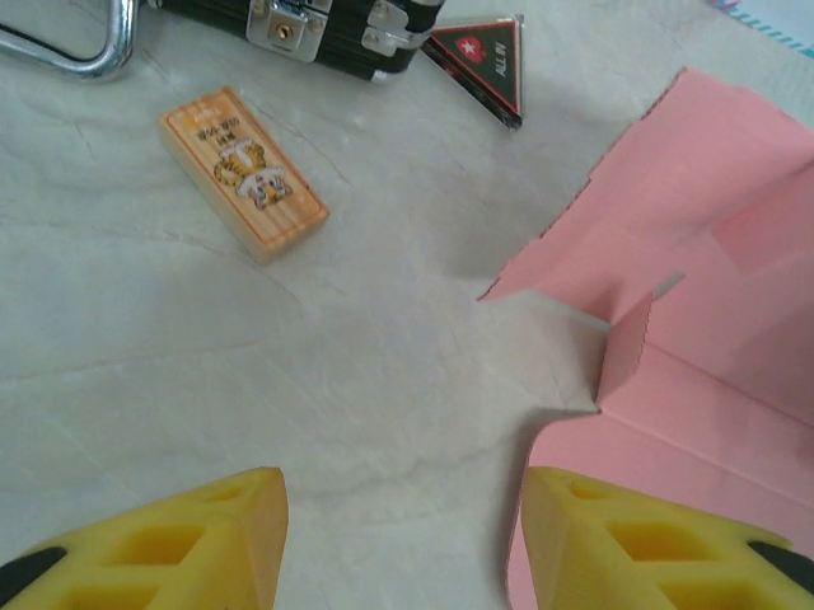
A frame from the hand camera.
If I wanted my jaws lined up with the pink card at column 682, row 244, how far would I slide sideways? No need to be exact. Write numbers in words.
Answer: Right: one hundred six millimetres
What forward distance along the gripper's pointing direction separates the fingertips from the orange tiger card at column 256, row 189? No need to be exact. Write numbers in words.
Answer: One hundred four millimetres
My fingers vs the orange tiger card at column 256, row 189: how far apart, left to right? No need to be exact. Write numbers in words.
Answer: Left: fifty millimetres
